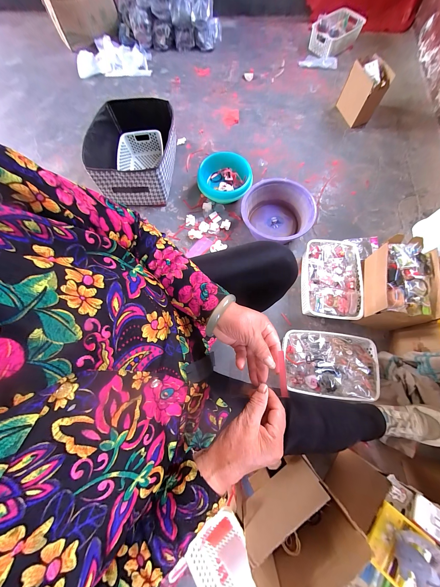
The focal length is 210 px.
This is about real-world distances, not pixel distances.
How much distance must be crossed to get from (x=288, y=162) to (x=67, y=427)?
3.978 ft

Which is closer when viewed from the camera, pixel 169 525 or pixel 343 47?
pixel 169 525

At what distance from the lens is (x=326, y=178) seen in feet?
3.22

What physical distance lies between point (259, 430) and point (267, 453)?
24mm

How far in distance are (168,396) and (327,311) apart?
2.145 ft

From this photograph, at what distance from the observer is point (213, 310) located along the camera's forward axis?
0.31 meters

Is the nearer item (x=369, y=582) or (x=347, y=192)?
(x=369, y=582)

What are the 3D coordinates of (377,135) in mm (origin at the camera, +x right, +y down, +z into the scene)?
(812, -815, 1061)

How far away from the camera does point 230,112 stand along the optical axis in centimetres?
111.4

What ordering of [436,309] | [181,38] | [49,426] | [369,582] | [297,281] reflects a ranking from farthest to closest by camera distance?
1. [181,38]
2. [297,281]
3. [436,309]
4. [369,582]
5. [49,426]

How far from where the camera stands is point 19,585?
0.12m

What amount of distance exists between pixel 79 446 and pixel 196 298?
201 millimetres

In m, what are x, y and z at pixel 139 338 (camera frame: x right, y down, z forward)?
(-0.085, 0.048, 0.218)

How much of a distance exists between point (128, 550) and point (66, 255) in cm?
31.4

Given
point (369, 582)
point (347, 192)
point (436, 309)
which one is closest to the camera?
point (369, 582)

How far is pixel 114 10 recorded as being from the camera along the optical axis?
162.9 centimetres

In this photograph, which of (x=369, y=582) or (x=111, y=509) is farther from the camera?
(x=369, y=582)

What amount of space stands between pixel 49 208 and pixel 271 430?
327 millimetres

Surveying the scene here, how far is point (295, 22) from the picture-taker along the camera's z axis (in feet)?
4.30

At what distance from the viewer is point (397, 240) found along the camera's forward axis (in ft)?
2.15

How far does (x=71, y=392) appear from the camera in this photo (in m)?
0.16

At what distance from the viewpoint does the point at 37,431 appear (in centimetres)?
13.6

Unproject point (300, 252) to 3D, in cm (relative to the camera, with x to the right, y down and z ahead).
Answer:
(35.1, -17.6, 89.7)
